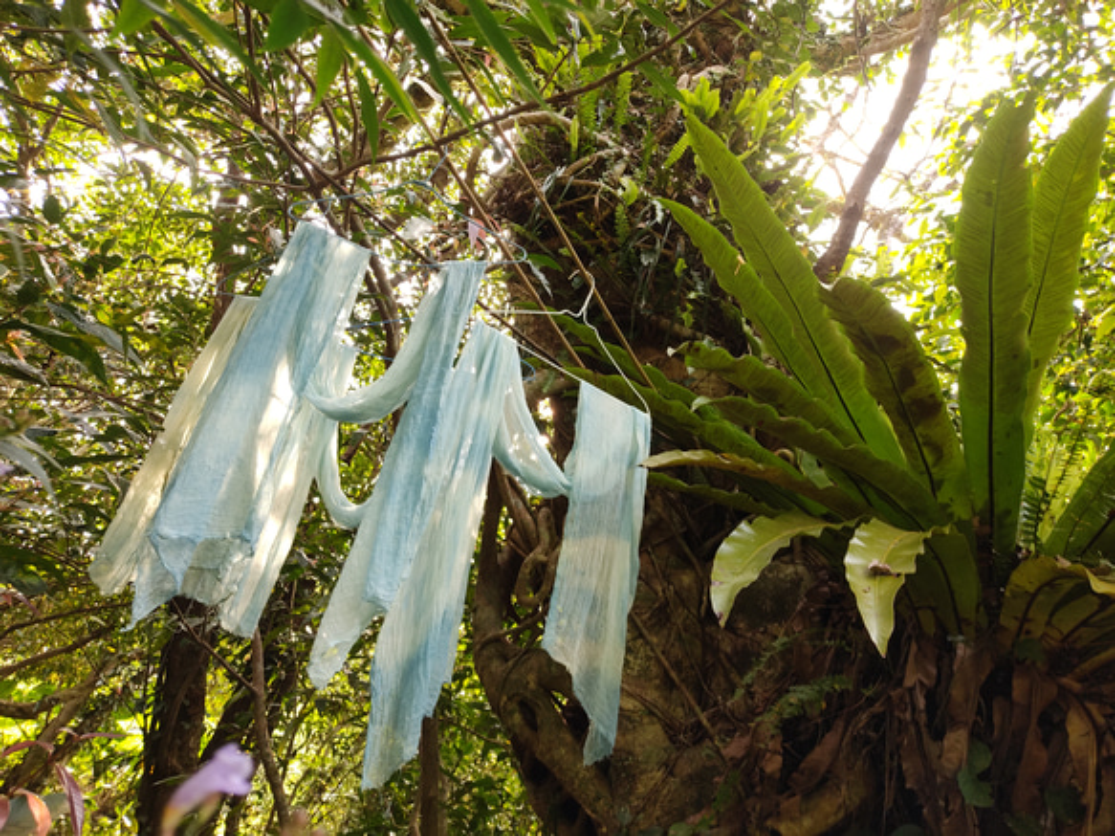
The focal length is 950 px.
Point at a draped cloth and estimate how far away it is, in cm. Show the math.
Pixel: (448, 546)
Opposite edges: (375, 783), (513, 343)
Apparent span = √((513 − 375)² + (783 − 343)²) = 461 px
Physical span ≈ 75.3 cm
Depth = focal length × physical span / apparent span = 950 × 75.3 / 461 = 155.2 cm
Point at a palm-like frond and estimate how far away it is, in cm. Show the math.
Pixel: (995, 318)
Opposite edges: (995, 548), (1006, 104)
Apparent span = √((1006 − 995)² + (548 − 104)²) = 444 px
Physical span ≈ 71.8 cm
Depth = focal length × physical span / apparent span = 950 × 71.8 / 444 = 153.6 cm
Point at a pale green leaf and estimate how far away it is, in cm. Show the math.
Pixel: (880, 572)
Opposite edges: (880, 653), (886, 523)
Apparent span = √((886 − 880)² + (653 − 523)²) = 130 px
Physical span ≈ 20.1 cm
Depth = focal length × physical span / apparent span = 950 × 20.1 / 130 = 146.9 cm
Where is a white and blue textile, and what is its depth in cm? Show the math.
Pixel: (240, 442)
Opposite edges: (136, 618), (339, 240)
Apparent span = √((339 − 136)² + (618 − 240)²) = 429 px
Physical span ≈ 72.9 cm
Depth = focal length × physical span / apparent span = 950 × 72.9 / 429 = 161.4 cm
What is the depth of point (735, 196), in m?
1.707
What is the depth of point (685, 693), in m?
1.956
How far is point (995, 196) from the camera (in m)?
1.502
